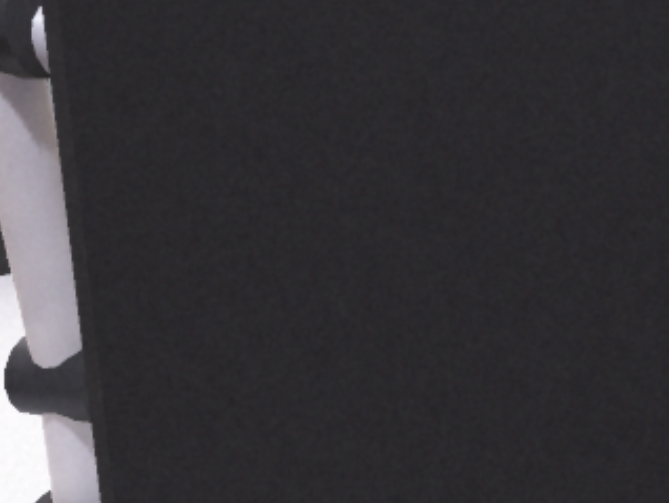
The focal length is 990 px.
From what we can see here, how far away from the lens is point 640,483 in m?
0.383

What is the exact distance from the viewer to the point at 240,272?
17.38 inches

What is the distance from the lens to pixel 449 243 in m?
0.397

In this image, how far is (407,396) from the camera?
419 mm

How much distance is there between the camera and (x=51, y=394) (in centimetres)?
74.9

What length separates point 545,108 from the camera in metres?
0.369

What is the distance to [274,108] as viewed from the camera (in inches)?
16.43
